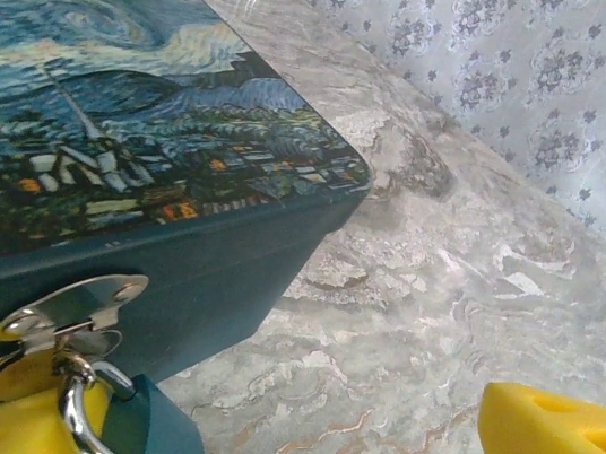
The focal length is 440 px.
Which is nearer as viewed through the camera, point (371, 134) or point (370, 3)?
point (371, 134)

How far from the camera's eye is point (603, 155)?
0.493 meters

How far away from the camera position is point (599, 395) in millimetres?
251

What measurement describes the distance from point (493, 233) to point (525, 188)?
0.157 metres

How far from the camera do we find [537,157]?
529mm

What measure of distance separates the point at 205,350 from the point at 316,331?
0.177 feet

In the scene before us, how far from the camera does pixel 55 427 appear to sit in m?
0.072

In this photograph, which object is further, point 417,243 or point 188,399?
point 417,243

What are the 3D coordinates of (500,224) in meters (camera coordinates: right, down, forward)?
(0.158, -0.002, 0.362)

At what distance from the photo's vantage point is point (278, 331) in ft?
0.553

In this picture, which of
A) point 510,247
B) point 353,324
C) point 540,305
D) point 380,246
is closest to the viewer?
point 353,324

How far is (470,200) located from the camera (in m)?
0.368

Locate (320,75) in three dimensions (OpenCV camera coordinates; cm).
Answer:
(1.6, -13.8, 40.7)

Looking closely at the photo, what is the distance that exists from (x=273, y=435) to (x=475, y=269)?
194 millimetres

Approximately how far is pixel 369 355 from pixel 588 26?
474 mm

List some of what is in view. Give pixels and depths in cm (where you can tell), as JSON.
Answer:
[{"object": "metal hasp", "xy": [67, 314]}, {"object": "dark box", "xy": [214, 276]}, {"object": "marble desk", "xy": [451, 297], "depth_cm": 24.7}]

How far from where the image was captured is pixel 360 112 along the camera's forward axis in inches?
15.24

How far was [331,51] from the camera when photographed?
479 millimetres
